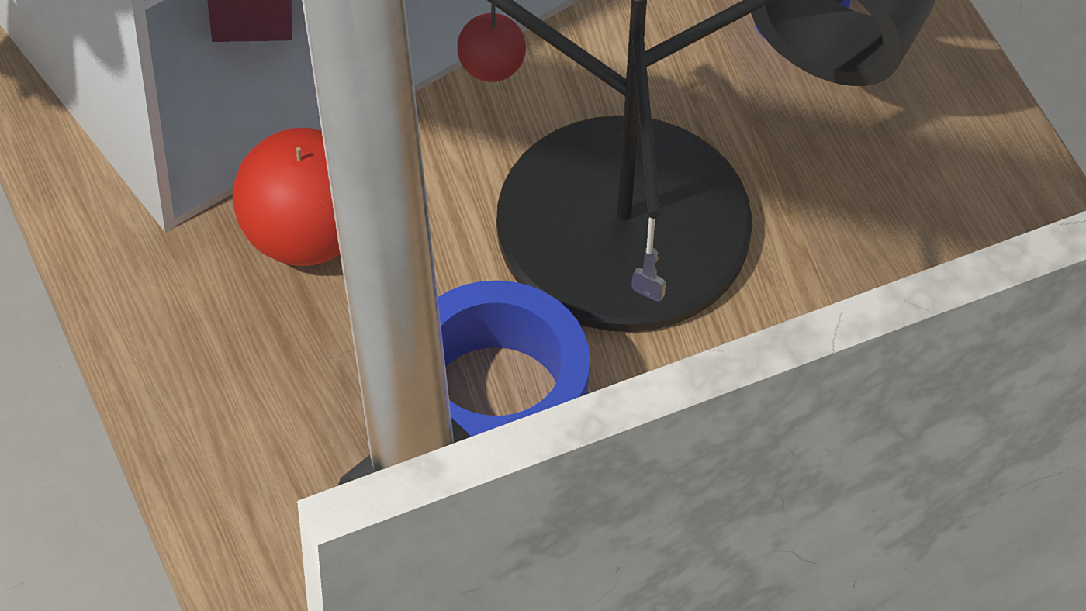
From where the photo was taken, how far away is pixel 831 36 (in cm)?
188.9

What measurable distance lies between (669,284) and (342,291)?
0.193m

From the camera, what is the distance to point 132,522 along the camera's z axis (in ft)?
9.302

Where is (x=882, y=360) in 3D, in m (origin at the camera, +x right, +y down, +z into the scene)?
(0.131, 0.021, 1.207)

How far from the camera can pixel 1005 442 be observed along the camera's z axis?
4.312 ft

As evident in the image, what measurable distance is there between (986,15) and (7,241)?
3.292ft

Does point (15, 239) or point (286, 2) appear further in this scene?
point (15, 239)

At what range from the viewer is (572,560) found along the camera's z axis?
1.233m

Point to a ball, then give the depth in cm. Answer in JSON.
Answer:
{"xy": [491, 47], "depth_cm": 178.8}

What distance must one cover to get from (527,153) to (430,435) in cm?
34.4

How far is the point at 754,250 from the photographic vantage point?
188.0 cm

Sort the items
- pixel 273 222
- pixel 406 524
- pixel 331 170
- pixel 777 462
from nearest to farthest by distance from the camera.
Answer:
1. pixel 406 524
2. pixel 777 462
3. pixel 331 170
4. pixel 273 222

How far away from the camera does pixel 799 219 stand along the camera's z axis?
6.213 feet

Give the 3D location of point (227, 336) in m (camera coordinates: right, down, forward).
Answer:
(-0.185, 0.018, 1.841)

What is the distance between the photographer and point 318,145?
1.827m

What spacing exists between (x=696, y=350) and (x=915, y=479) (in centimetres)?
54.0

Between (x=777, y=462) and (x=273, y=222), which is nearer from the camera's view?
(x=777, y=462)

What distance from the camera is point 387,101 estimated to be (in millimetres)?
1388
